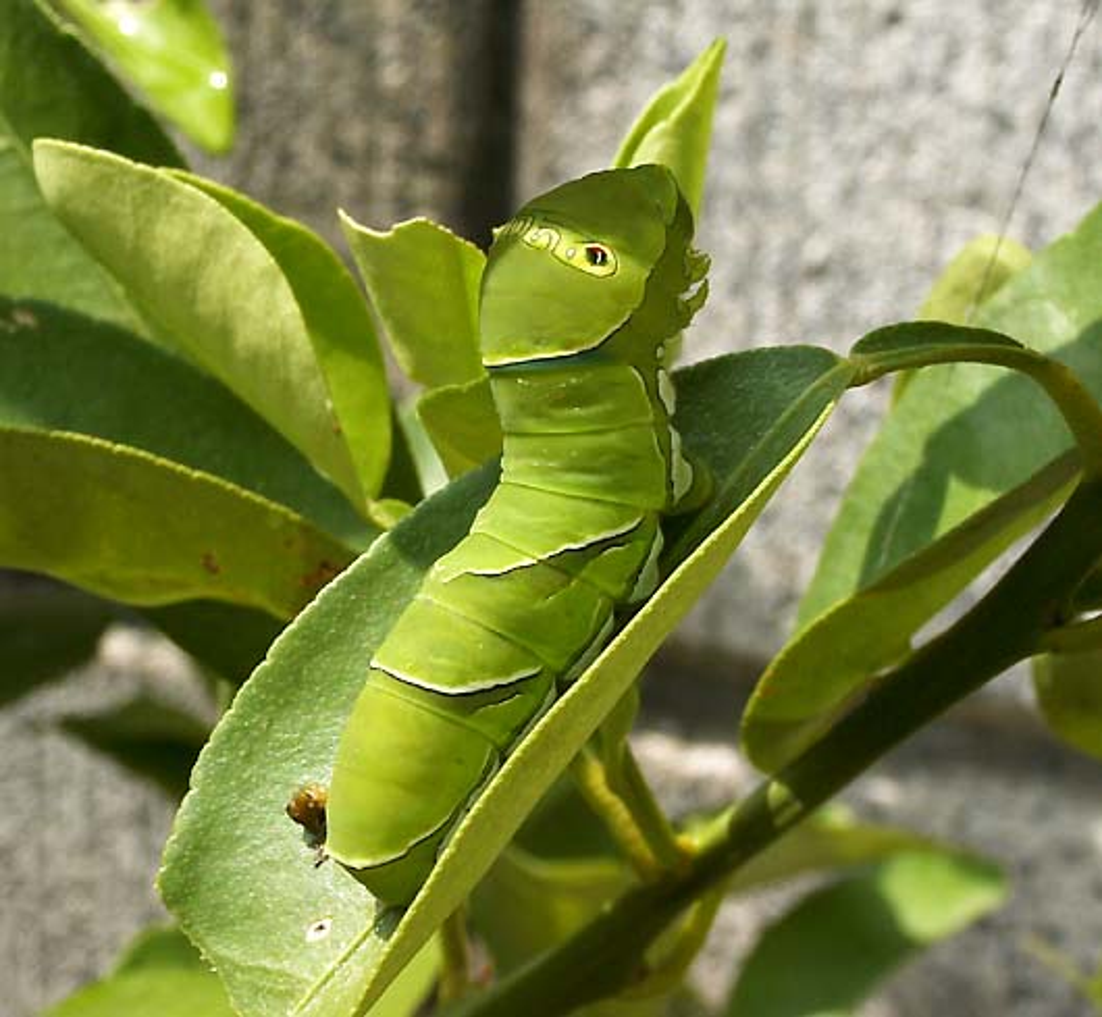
| real length of the green leaf at pixel (202, 288) | 27 millimeters |
